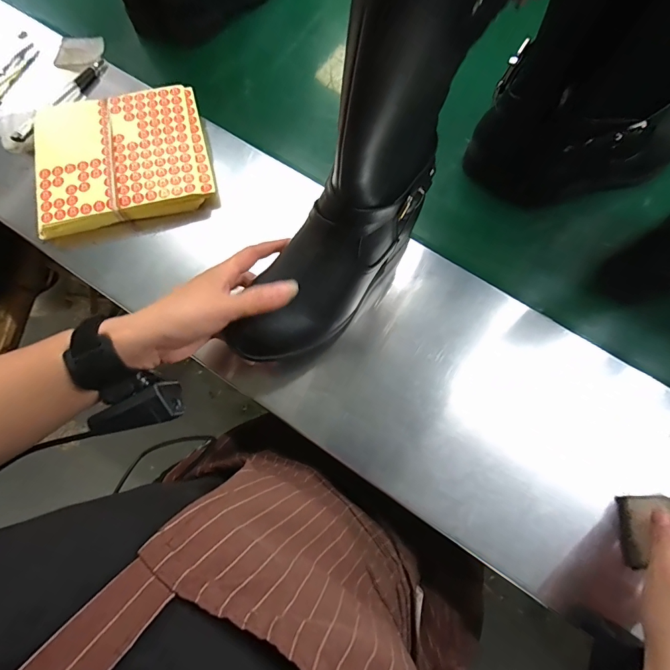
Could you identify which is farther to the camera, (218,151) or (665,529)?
(218,151)

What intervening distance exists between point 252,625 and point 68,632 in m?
0.071

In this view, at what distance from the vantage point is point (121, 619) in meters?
0.160

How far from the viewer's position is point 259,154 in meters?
0.800

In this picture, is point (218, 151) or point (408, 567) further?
point (218, 151)

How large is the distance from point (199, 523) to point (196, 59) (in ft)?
2.102

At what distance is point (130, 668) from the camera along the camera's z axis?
0.151 metres

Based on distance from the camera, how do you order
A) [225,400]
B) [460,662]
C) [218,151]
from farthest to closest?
[225,400] → [218,151] → [460,662]

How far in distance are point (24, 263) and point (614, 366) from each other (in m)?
1.034

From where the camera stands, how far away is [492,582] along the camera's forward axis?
1.049 meters

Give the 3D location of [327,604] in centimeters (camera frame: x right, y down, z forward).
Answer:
(-0.4, 15.4, 22.4)

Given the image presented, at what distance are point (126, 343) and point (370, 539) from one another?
28.6cm

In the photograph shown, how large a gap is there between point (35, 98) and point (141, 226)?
10.11 inches

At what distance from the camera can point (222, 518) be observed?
8.59 inches

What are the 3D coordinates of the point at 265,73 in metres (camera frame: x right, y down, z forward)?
(-0.112, -0.423, 0.631)

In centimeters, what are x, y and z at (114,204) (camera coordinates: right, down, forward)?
(-23.9, -14.1, 42.3)

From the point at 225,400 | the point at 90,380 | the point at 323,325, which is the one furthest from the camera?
the point at 225,400

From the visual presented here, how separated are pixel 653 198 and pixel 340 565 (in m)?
0.536

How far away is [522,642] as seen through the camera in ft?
3.016

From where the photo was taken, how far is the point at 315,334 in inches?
14.60

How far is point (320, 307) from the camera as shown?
35.7 centimetres

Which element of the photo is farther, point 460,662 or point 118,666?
point 460,662

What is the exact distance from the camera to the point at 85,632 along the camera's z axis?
152 millimetres
